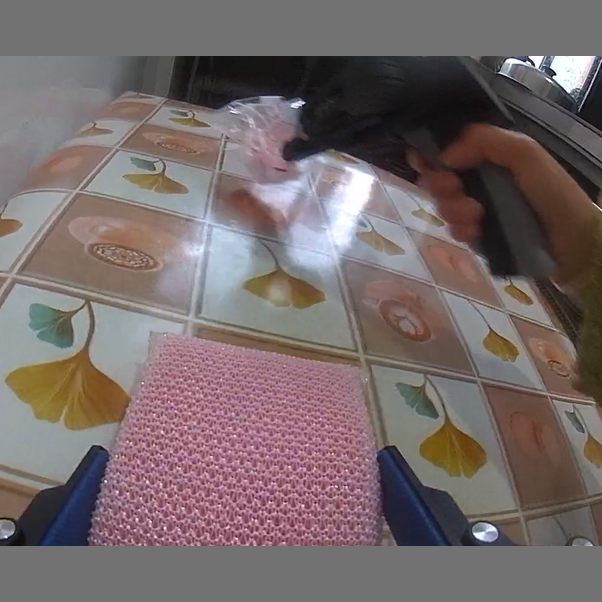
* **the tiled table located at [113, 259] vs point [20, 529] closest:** Point [20, 529]
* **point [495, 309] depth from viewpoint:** 0.337m
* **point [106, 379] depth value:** 0.142m
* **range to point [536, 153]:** 0.172m
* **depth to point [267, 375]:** 0.140m
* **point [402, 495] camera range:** 0.095m
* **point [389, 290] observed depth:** 0.282m
